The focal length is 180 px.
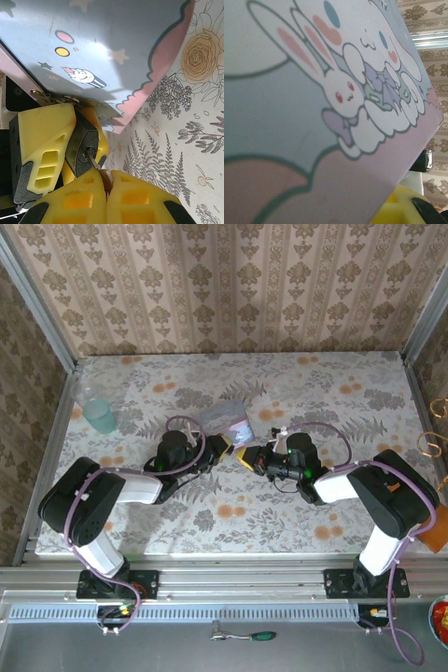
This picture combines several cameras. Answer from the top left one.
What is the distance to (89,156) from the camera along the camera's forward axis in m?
0.105

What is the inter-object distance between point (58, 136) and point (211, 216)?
0.139m

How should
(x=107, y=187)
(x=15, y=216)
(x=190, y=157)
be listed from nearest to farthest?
(x=107, y=187) < (x=15, y=216) < (x=190, y=157)

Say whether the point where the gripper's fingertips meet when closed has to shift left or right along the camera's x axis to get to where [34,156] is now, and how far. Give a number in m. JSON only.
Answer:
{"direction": "left", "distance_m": 0.039}

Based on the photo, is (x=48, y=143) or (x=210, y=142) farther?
(x=210, y=142)

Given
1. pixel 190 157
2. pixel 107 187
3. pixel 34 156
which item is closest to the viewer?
pixel 107 187

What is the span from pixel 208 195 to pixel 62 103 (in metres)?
0.138

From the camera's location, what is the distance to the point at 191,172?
0.551 feet

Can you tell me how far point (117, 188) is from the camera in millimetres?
73

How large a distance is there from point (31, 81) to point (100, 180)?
2.38 inches

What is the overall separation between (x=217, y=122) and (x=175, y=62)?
72mm

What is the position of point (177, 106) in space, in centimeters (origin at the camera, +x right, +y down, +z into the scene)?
(6.4, -0.6, 18.1)

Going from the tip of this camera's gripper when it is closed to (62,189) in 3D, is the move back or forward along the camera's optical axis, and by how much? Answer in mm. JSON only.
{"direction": "back", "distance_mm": 21}

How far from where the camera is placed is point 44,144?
3.82 inches

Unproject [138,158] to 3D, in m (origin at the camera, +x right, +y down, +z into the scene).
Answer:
(0.038, 0.067, 0.264)

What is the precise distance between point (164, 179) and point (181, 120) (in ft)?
0.243

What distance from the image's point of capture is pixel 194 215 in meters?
0.167

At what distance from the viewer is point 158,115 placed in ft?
0.698

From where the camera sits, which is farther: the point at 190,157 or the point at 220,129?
the point at 190,157

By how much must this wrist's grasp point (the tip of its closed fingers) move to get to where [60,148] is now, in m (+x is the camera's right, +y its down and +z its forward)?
(-0.026, -0.015, 0.008)

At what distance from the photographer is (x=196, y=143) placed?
0.160 meters

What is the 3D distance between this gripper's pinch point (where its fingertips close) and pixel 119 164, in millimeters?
249

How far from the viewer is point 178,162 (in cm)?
18.3

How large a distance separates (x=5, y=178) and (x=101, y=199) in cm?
10.6

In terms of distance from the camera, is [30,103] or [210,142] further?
[30,103]

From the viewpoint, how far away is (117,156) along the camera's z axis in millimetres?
343

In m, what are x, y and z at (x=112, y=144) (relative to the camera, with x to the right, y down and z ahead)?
(0.001, 0.065, 0.362)
